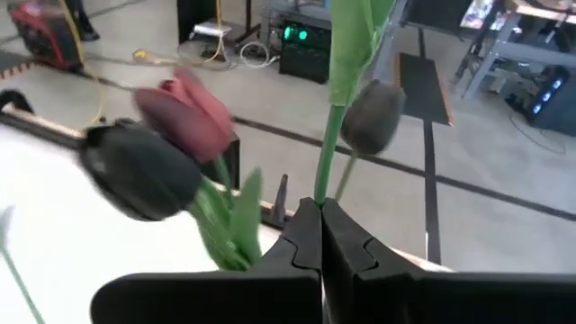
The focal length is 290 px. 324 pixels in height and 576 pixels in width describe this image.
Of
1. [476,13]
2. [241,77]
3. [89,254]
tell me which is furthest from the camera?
[476,13]

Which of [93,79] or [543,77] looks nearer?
[93,79]

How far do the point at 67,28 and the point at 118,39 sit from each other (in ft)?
2.545

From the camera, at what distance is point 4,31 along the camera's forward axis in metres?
2.717

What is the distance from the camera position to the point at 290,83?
281.8 cm

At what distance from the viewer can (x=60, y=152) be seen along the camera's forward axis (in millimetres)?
530

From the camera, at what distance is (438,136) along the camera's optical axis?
8.278ft

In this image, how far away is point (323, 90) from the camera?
281.8cm

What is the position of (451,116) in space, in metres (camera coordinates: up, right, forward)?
(0.467, 1.578, 2.844)

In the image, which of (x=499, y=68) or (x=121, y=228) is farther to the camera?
(x=499, y=68)

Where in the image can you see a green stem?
(328, 143)

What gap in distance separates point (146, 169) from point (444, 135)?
9.270ft

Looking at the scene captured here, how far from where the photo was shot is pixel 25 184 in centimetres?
46.7

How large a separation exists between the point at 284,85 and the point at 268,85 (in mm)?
164

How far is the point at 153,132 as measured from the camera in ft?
0.376

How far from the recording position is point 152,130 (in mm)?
116

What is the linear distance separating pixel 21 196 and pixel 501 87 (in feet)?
14.021

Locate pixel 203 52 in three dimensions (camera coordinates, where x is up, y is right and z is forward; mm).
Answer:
(1180, -922, 3069)
